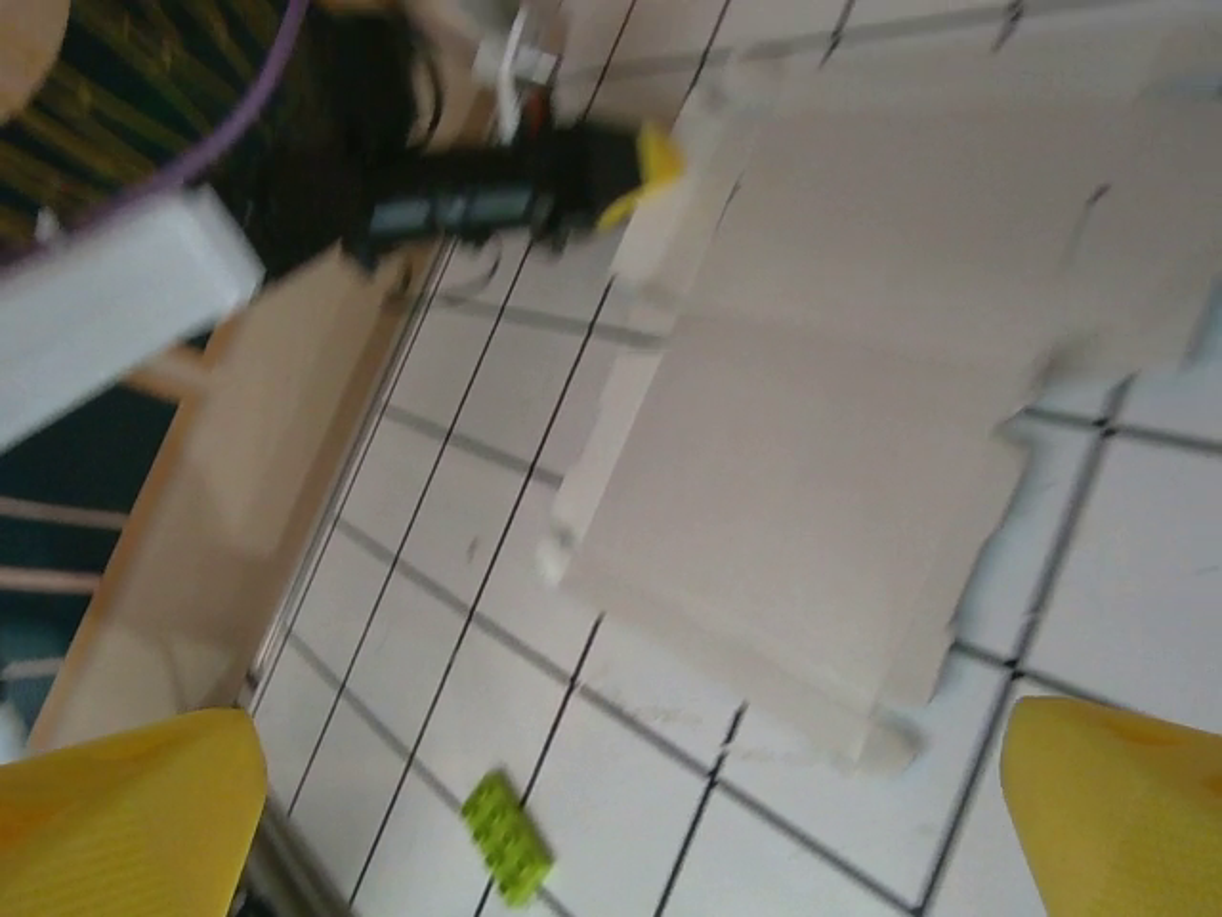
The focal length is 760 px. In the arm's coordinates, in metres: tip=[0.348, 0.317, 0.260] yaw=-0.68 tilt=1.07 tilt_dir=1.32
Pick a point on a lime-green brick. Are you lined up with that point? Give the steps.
Lime-green brick: at (510, 845)
Going straight down, the gripper lands at: (1041, 797)
Gap right in the picture ≈ -0.256 m
Gap up in the picture ≈ -0.014 m
Picture right, in the arm's axes = (cos(yaw), sin(yaw)) = (cos(-0.68), sin(-0.68)) = (0.778, -0.629)
Picture up, in the arm's axes = (-sin(yaw), cos(yaw)) = (0.629, 0.778)
Move = gap right × picture right + gap up × picture up = -0.256 × (0.778, -0.629) + (-0.014) × (0.629, 0.778) = (-0.208, 0.150) m
Target = tip + move = (0.348, 0.317) + (-0.208, 0.150) = (0.140, 0.467) m
Length of the move = √((-0.208)² + 0.150²) = 0.256 m
Lined up (within 0.02 m)? 0.256 ≥ 0.02, so no
